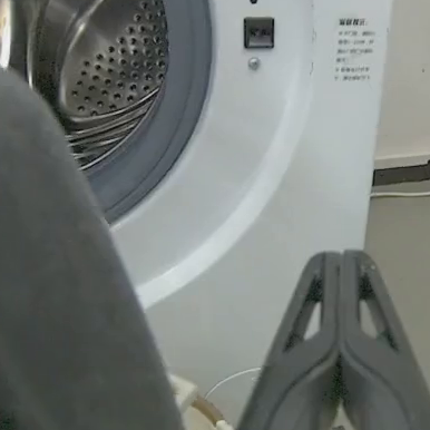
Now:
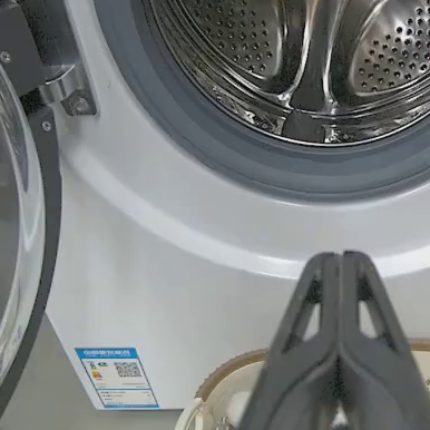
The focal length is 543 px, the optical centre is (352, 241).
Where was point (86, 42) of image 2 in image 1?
out of view
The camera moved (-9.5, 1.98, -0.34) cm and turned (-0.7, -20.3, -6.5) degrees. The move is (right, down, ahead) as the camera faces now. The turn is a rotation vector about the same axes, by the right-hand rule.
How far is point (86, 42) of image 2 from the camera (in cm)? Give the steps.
Same point in image 1: out of view, so can't triangulate
Depth: about 41.3 cm
